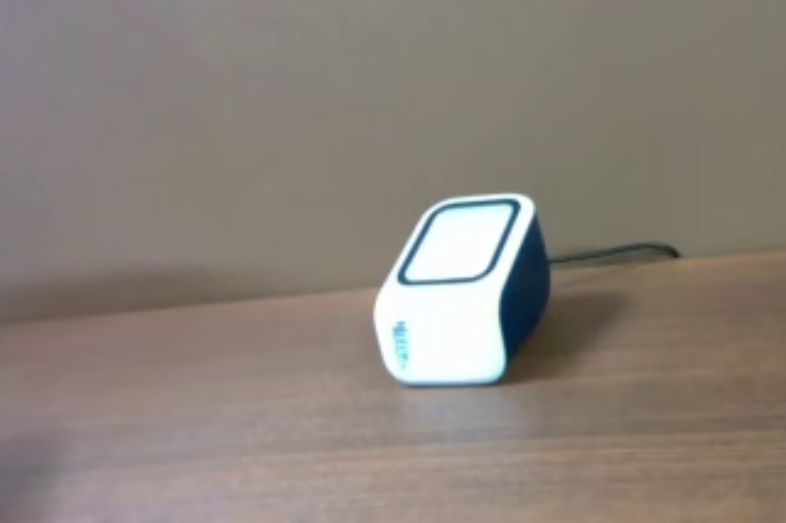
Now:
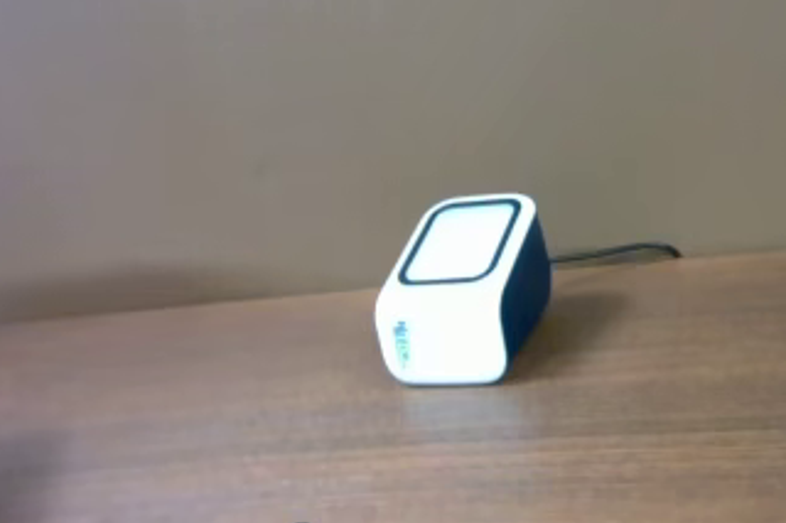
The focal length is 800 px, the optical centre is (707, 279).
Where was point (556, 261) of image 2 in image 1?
[555, 261]
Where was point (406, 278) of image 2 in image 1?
[405, 278]
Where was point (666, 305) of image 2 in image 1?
[665, 306]
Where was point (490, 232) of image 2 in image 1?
[489, 232]
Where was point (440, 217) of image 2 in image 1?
[439, 217]
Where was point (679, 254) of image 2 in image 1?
[678, 254]
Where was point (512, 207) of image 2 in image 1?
[511, 207]
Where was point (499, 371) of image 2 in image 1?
[498, 372]
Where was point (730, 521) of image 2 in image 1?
[729, 521]
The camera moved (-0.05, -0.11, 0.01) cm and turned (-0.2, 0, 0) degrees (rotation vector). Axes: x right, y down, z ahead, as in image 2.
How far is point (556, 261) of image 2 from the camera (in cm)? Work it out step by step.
Match in image 1: (555, 261)
Lens distortion: small
With the camera's turn undone = (555, 261) rotated by (0.2, 0, 0) degrees = (555, 258)
Shift in y = 258 - 261 = -3 px, too small to triangulate
Depth by eye ≈ 66.9 cm
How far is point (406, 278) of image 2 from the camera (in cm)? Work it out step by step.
Match in image 1: (405, 278)
Lens distortion: small
With the camera's turn undone = (405, 278) rotated by (0.2, 0, 0) degrees = (405, 275)
Shift in y = 275 - 278 = -3 px, too small to triangulate
Depth by eye ≈ 52.0 cm
